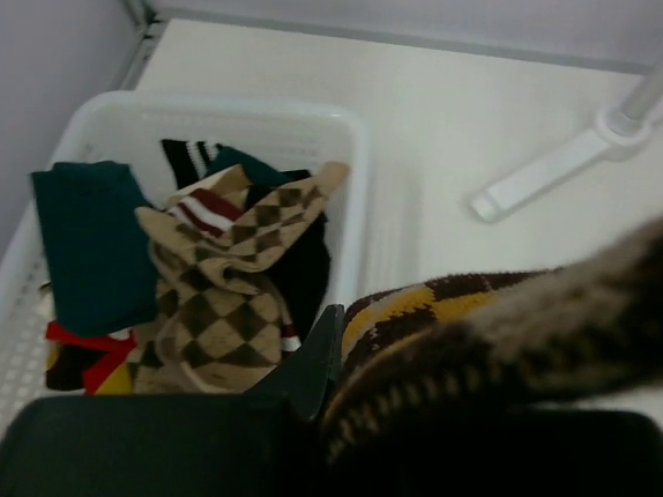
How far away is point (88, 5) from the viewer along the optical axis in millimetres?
559

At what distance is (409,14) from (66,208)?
43.6 centimetres

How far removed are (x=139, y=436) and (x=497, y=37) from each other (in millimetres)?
617

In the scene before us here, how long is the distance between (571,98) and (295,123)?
33.0 centimetres

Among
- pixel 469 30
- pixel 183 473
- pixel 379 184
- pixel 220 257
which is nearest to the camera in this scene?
pixel 183 473

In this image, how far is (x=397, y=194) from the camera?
0.473m

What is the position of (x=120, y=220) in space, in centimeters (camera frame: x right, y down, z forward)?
(-16.6, -2.2, 36.0)

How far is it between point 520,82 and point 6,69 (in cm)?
55.6

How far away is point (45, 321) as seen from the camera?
358 mm

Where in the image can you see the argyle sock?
(466, 328)

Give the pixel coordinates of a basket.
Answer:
(356, 167)

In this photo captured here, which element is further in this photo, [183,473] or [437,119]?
[437,119]

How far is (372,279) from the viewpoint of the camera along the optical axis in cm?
43.5

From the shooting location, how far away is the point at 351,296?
32.2cm

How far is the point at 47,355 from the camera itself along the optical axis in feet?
1.204

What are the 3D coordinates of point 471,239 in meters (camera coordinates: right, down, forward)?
(0.140, -0.008, 0.444)

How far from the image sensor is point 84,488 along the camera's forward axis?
3.1cm

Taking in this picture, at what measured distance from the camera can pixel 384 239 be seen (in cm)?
45.2

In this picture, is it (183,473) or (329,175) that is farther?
(329,175)
